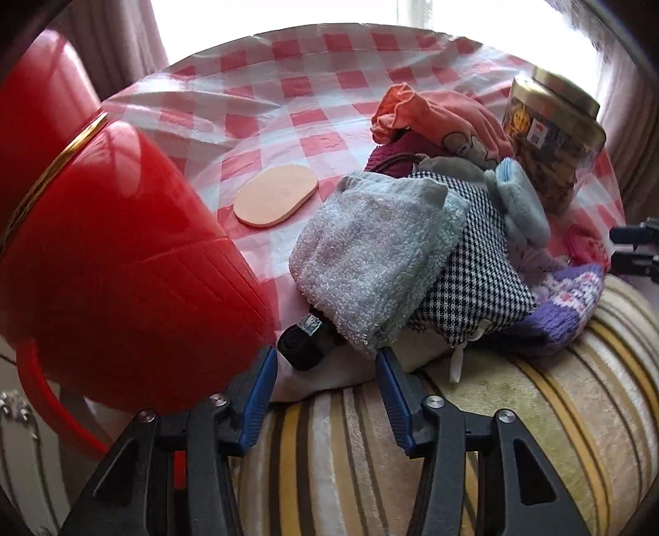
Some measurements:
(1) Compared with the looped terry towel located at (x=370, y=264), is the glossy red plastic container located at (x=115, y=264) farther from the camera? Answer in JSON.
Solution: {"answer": false}
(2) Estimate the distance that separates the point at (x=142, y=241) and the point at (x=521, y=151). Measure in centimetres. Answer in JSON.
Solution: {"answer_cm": 34.5}
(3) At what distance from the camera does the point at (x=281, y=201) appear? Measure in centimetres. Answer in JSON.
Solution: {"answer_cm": 24.8}
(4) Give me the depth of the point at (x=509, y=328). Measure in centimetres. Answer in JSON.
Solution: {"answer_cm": 12.4}
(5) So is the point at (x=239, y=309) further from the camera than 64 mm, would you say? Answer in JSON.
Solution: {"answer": true}
